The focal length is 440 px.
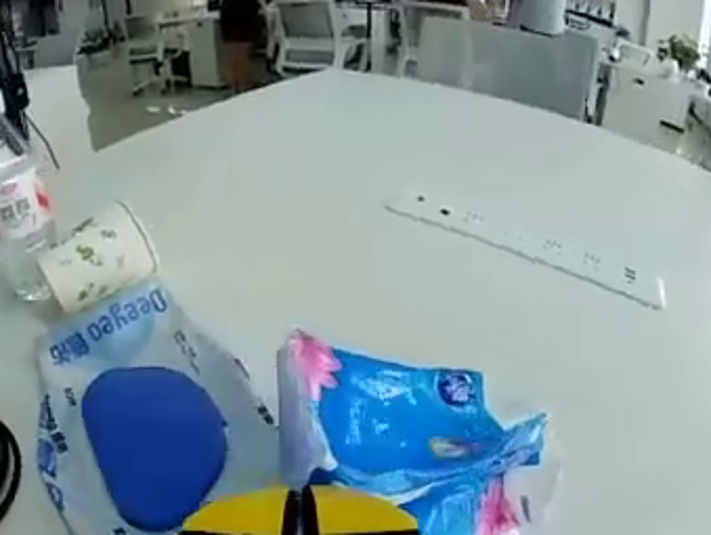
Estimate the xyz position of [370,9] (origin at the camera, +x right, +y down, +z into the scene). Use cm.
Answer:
(19.5, -214.9, 325.2)

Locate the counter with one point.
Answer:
(686, 405)

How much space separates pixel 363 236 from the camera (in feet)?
1.297

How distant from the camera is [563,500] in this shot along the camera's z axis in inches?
7.75

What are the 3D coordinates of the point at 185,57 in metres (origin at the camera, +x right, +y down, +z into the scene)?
(-1.591, -2.098, 3.768)

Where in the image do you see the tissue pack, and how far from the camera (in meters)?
(412, 445), 0.133 meters

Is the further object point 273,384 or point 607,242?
point 607,242

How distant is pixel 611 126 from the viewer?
2.438 m

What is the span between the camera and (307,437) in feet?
0.407

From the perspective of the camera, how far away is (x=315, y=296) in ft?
1.067

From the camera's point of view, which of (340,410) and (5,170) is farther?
(5,170)

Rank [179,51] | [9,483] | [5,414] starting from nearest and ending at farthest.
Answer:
[9,483] → [5,414] → [179,51]

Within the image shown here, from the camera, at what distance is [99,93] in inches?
145.10

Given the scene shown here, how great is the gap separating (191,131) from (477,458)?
2.120 ft

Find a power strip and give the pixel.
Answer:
(525,244)

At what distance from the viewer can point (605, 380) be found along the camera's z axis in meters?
0.266

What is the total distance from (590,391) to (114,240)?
34.8cm

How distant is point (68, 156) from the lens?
5.493 feet

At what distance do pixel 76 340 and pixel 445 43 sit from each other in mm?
1042

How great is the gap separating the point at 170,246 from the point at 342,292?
16.5 centimetres
